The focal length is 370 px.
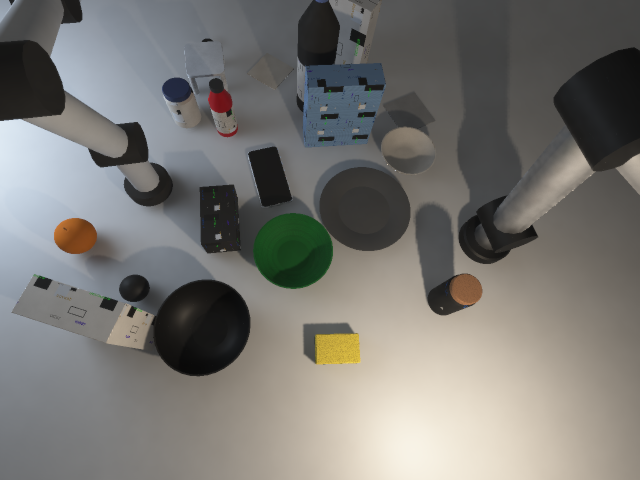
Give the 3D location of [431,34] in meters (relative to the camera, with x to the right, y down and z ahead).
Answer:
(0.334, -0.616, 1.112)

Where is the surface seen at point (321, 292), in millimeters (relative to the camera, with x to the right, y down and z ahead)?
(3, 116, 821)

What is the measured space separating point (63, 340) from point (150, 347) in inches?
7.11

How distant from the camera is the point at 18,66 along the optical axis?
370 mm

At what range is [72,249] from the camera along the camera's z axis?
0.76m

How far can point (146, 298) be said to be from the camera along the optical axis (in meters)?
0.79

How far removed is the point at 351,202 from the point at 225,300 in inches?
14.56

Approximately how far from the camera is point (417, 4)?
1151mm

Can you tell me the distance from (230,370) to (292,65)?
2.651 ft

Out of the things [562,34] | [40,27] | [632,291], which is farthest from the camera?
[562,34]

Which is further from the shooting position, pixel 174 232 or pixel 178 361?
pixel 174 232

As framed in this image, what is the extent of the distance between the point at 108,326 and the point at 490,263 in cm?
78.6

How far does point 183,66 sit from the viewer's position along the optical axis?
100.5 centimetres

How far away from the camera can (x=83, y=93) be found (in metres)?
0.95

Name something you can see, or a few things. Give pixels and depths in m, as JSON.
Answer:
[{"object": "tile", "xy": [409, 112], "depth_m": 1.003}, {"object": "box", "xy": [341, 103], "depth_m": 0.803}, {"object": "bowl", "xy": [408, 150], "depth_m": 0.960}]

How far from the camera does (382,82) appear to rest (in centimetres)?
76.6

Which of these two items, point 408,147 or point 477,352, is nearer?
point 477,352

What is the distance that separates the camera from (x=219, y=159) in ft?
3.00
